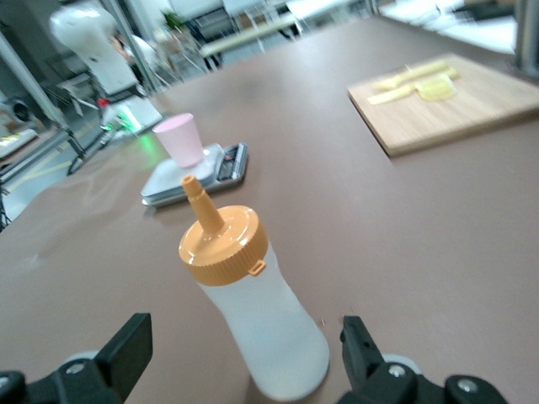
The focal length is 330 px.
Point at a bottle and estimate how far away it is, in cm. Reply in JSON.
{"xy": [227, 252], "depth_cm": 17.6}
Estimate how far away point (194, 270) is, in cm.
18.4
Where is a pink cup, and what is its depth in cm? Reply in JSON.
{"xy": [177, 132], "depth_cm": 57.9}
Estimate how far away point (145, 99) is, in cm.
116.4
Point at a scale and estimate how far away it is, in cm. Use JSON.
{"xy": [223, 167], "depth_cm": 61.1}
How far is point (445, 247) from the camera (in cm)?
32.5
